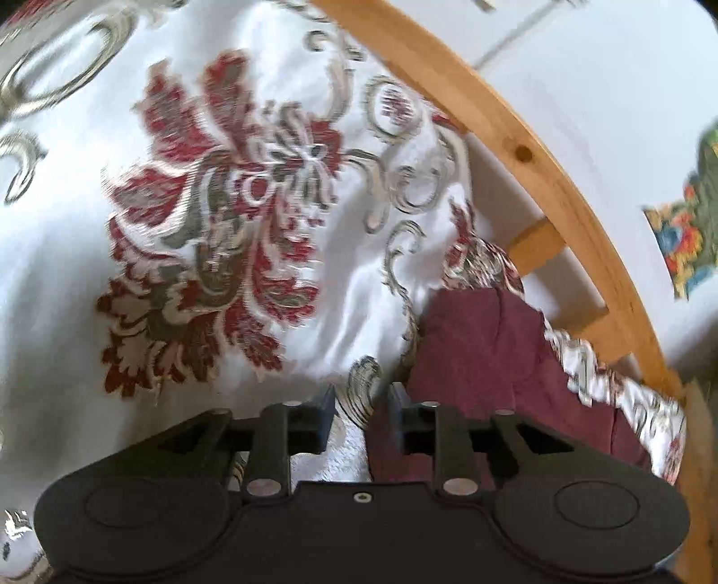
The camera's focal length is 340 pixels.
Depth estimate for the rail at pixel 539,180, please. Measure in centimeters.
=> approx. 32.1 cm
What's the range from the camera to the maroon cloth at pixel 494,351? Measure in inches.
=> approx. 10.5 in
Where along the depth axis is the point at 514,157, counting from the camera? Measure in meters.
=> approx. 0.314 m
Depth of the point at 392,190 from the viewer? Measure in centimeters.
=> approx. 25.4 cm
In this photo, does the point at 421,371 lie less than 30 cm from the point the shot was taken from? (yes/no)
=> yes
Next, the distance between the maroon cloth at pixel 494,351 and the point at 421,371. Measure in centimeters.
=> approx. 9.7 cm
